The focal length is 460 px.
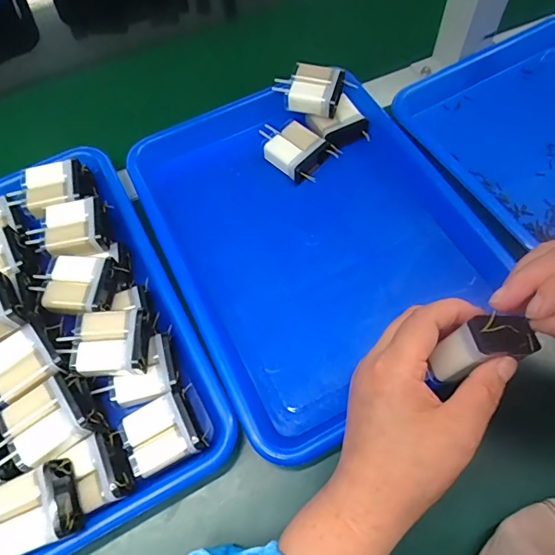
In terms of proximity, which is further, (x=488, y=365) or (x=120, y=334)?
(x=120, y=334)

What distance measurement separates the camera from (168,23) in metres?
0.79

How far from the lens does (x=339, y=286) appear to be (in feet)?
1.34

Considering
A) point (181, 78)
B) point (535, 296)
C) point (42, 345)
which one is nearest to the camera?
point (535, 296)

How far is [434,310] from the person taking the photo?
10.49 inches

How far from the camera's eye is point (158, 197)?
421 millimetres

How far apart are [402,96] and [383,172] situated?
0.09 meters

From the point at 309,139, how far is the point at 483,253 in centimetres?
19.0

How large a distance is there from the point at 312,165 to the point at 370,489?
29.4cm

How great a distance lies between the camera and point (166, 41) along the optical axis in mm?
824

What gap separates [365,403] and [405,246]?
0.637 ft

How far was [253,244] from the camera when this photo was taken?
42.1 centimetres

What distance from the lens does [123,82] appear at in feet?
2.98

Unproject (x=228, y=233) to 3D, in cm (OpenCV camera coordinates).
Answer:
(-4.5, -4.1, 42.1)

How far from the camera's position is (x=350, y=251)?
42.1 cm

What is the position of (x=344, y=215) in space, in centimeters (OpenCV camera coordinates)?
(6.3, -5.8, 42.8)

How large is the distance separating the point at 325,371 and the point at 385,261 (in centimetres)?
11.7

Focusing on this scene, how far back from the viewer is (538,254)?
0.26 meters

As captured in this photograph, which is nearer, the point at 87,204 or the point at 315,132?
the point at 87,204

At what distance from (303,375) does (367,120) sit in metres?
0.26

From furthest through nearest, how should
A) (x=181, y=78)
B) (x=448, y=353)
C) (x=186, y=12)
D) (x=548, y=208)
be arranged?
1. (x=181, y=78)
2. (x=186, y=12)
3. (x=548, y=208)
4. (x=448, y=353)

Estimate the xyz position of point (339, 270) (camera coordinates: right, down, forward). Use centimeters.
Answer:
(5.7, -0.7, 41.6)

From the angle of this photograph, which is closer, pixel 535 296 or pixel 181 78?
pixel 535 296
